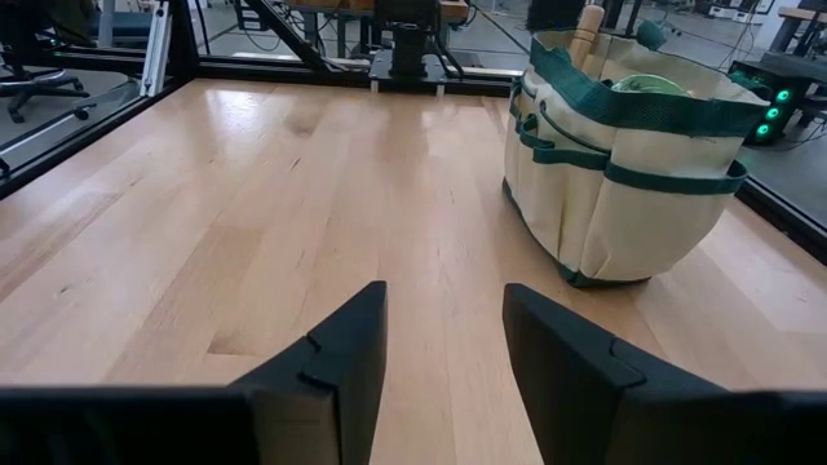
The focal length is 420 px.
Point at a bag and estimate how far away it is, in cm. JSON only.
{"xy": [624, 172], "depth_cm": 24.5}
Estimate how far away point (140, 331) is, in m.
0.253
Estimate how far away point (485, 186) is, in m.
0.436
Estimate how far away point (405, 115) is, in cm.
59.6
